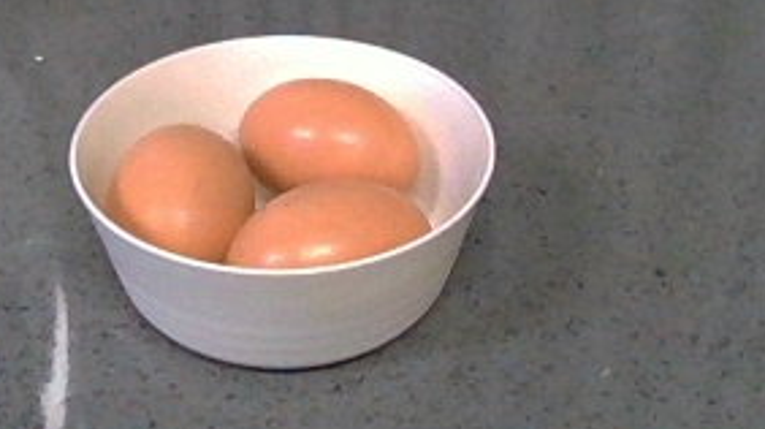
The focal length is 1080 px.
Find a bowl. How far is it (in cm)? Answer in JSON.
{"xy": [240, 316], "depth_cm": 26.9}
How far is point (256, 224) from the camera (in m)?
0.282
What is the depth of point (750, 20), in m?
0.469
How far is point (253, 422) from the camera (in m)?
0.275
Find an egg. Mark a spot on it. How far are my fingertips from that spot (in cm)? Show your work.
Where the fingertips would meet: at (396, 335), depth ≈ 10.0 cm
Egg: at (329, 221), depth ≈ 27.6 cm
Forward = object depth − fingertip depth = 27.6 − 10.0 = 17.6 cm
Right of the fingertips ≈ -0.3 cm
Down from the fingertips ≈ 1.0 cm
Straight-line distance = √(forward² + right² + down²) = √(17.6² + (-0.3)² + 1.0²) = 17.6 cm
